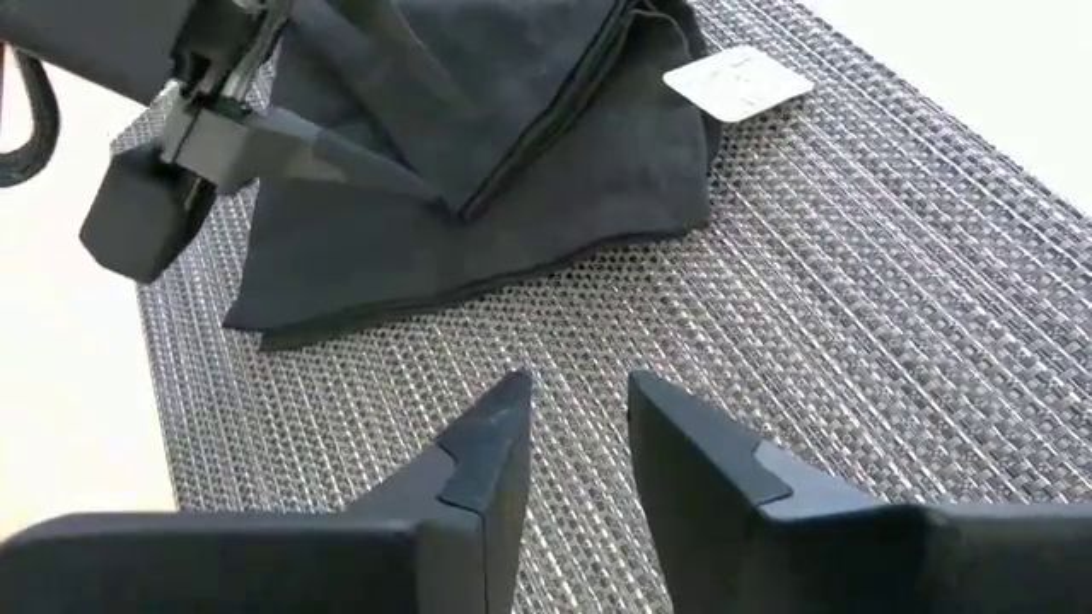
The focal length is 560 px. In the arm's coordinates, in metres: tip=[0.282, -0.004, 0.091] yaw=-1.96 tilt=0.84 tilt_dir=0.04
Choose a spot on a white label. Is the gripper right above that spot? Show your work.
White label: at (737, 79)
Where the gripper would land: (690, 455)
Gap right in the image ≈ 0.034 m
Gap up in the image ≈ 0.145 m
Image right, in the arm's axes = (cos(yaw), sin(yaw)) = (cos(-1.96), sin(-1.96)) = (-0.379, -0.925)
Image up, in the arm's axes = (-sin(yaw), cos(yaw)) = (0.925, -0.379)
Move = gap right · image right + gap up · image up = 0.034 · (-0.379, -0.925) + 0.145 · (0.925, -0.379) = (0.121, -0.086) m
New position = tip + move = (0.282, -0.004) + (0.121, -0.086) = (0.403, -0.090) m
Distance to move = √(0.121² + (-0.086)²) = 0.148 m
Lined up (within 0.02 m)? 0.148 ≥ 0.02, so no
